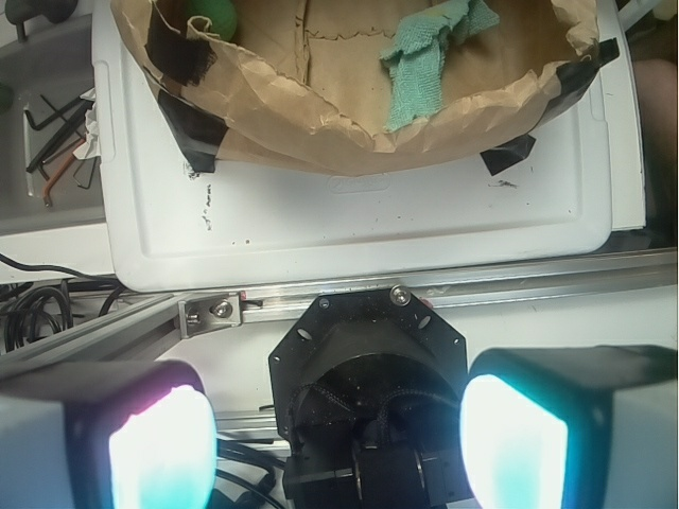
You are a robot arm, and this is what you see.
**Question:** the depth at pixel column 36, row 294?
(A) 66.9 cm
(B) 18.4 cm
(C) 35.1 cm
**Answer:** C

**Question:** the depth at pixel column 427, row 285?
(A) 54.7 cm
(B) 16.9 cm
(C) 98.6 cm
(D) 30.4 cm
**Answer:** D

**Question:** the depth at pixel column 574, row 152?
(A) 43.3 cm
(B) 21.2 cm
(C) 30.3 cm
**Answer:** C

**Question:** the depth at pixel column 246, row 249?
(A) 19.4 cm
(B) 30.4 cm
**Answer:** B

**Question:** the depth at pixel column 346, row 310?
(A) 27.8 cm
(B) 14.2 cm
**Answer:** A

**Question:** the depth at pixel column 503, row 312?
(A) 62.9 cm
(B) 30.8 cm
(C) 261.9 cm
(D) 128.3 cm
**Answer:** B

